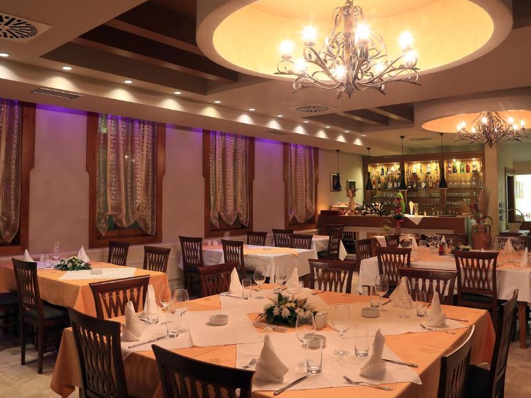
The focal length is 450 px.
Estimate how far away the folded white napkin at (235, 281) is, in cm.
340.4
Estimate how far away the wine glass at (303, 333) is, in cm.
214.3
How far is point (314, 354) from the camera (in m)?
1.91
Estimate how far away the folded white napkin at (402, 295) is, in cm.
298.8
